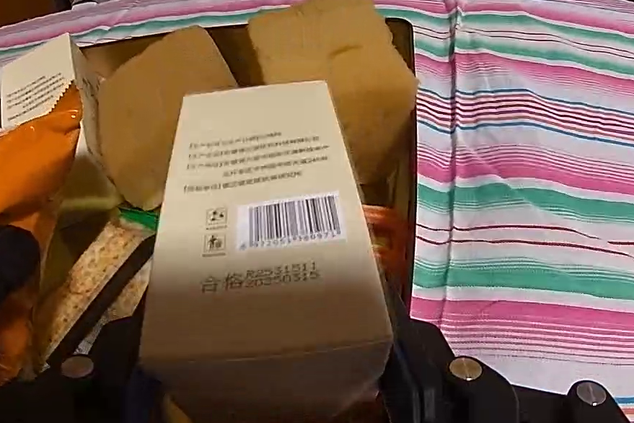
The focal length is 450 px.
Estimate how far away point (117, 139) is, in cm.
20.0
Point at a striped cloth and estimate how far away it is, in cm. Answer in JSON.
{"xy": [632, 200], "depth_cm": 16.5}
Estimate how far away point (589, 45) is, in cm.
25.6
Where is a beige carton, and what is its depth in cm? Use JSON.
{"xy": [267, 317], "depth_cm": 8.3}
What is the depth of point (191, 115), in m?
0.137
